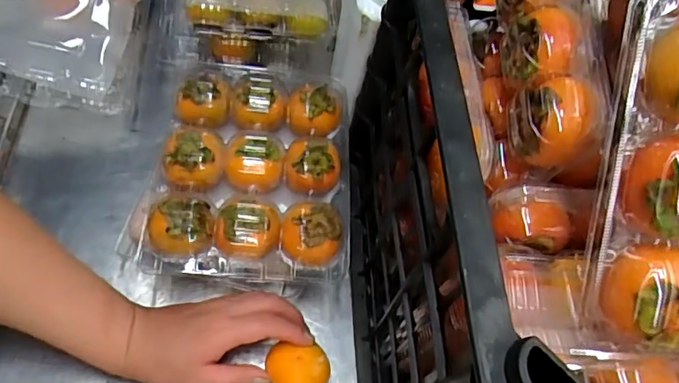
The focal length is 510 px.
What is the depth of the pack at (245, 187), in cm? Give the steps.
Opposite edges: (119, 238), (344, 237)
Physical span ~ 21.0 cm
Apparent span = sqrt((344 - 119)**2 + (238 - 237)**2) = 225 px
Depth = focal length * physical span / apparent span = 510 * 21.0 / 225 = 47.6 cm
